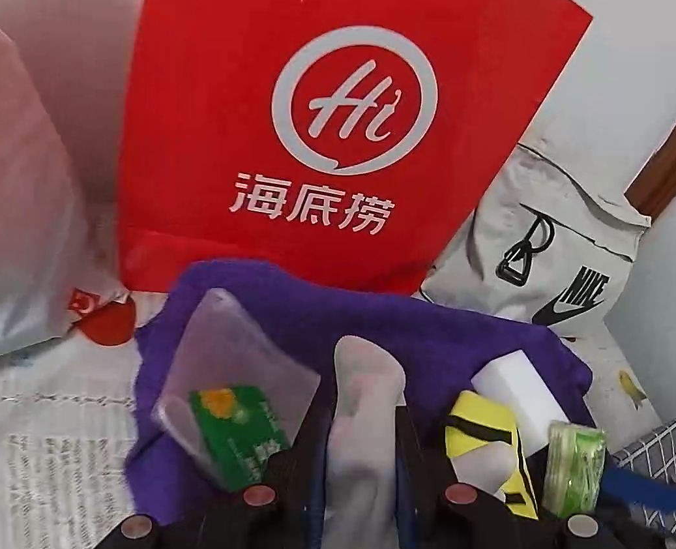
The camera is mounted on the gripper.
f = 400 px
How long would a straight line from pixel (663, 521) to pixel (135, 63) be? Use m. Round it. 0.59 m
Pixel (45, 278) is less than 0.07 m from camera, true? no
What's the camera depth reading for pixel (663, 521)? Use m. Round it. 0.26 m
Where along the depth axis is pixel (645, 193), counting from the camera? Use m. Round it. 0.54 m
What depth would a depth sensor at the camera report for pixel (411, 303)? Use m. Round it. 0.29 m
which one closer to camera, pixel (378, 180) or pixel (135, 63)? pixel (135, 63)
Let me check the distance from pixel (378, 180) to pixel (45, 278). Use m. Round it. 0.19 m
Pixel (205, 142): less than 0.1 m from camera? no
